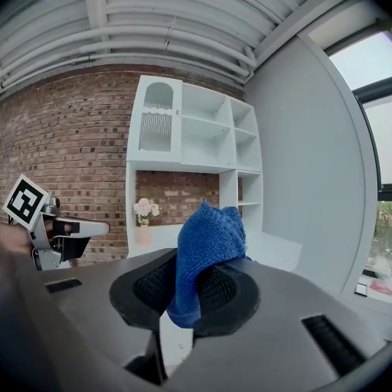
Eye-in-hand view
[request] Let me know whether the blue cloth @ (206,238) is farther from the camera than 1 inch.
[reply] Yes
[request] Let me know whether the surface at (198,176) is farther from the camera than 20 inches.
[reply] Yes
[request] Let me know whether the surface at (143,138) is farther from the camera than 10 inches.
[reply] Yes
[request] Let me know whether the surface at (198,217) is farther from the camera than 7 inches.
[reply] No
[request] Let me know whether the surface at (135,147) is farther from the camera than 10 inches.
[reply] Yes
[request] Let me know whether the surface at (116,178) is farther from the camera than 50 inches.
[reply] No
[request] Say the depth of the surface at (101,126).
[reply] About 28.5 inches.
[request] i need the depth for the surface at (243,219)
[reply] Depth: 43.4 inches.
